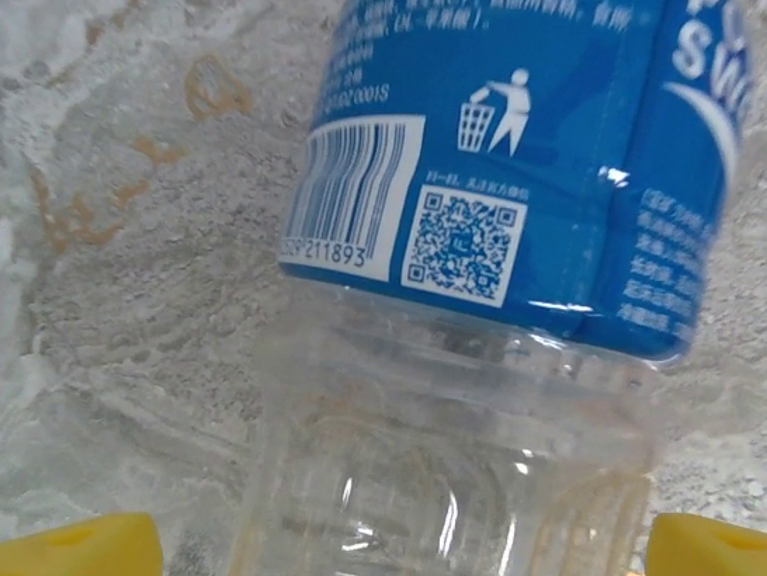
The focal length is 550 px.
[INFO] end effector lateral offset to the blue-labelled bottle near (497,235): right: 1.0 centimeters
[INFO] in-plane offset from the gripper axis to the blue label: right: 1.3 centimeters, up: 6.3 centimeters
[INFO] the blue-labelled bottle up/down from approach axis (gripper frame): up: 5.6 centimeters
